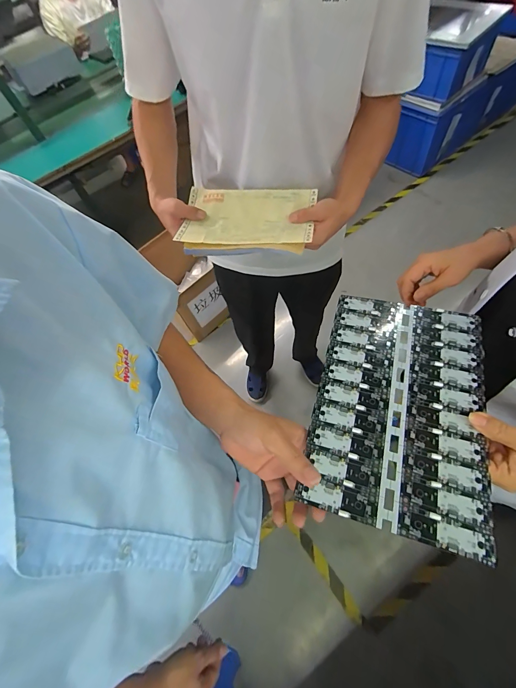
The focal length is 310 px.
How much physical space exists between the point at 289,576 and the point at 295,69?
1.507m

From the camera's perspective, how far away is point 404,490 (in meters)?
0.306

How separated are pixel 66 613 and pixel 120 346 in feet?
0.625

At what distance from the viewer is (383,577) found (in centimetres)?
111.3

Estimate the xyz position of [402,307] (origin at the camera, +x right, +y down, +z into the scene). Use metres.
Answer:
(0.195, -0.049, 0.422)

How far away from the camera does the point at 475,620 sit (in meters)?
0.993

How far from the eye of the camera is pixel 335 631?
1.074 meters

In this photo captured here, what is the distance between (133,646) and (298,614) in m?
1.135

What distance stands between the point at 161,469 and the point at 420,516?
243 millimetres

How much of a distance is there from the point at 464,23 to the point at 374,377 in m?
2.468

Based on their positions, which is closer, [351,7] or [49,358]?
[49,358]

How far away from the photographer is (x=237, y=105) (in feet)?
1.716

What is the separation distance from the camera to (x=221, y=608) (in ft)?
3.761

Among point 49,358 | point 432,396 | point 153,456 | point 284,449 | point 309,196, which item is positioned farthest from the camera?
point 309,196

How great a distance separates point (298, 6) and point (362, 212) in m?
1.711

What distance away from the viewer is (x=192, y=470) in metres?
0.305

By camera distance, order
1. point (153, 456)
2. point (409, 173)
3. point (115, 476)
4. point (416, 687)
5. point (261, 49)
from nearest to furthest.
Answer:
point (115, 476)
point (153, 456)
point (261, 49)
point (416, 687)
point (409, 173)

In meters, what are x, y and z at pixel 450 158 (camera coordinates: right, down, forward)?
(1.290, -1.241, 2.085)

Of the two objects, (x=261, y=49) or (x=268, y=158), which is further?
(x=268, y=158)

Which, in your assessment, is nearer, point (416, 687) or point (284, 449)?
point (284, 449)

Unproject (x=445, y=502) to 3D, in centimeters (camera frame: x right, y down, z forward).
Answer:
(17.9, 15.0, 29.6)

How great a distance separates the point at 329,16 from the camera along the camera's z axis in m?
0.438

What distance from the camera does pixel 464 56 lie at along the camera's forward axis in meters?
1.530
